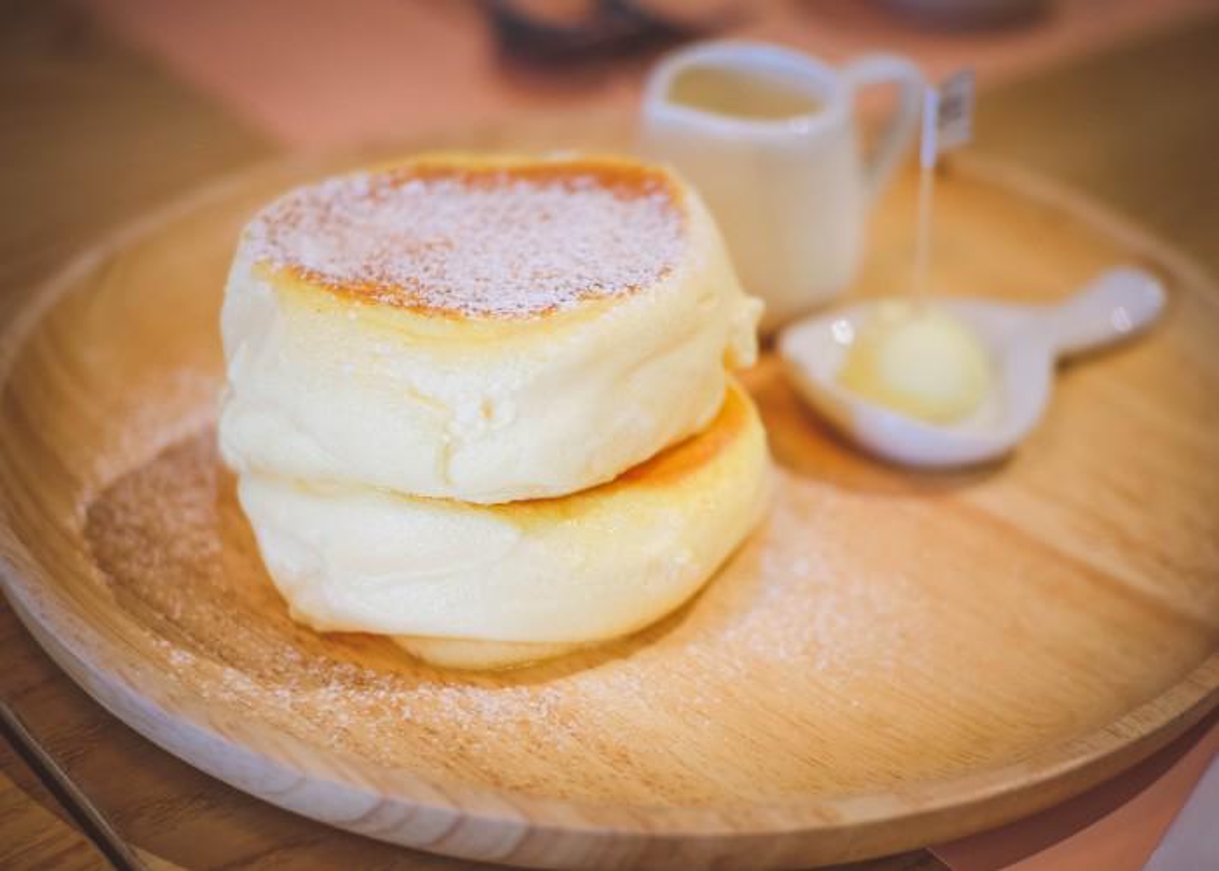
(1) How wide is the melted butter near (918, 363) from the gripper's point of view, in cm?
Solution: I'd estimate 3.5 centimetres.
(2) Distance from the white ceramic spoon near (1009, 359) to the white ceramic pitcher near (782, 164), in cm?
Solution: ~7.6 centimetres
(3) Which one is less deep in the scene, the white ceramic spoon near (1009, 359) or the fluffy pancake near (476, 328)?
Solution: The closer one is the fluffy pancake.
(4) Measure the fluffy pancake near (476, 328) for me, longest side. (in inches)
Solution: Looks like 4.2 inches.
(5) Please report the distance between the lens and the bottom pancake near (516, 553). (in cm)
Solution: I'd estimate 37.0 centimetres.
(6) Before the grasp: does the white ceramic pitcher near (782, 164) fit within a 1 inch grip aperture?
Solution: nope
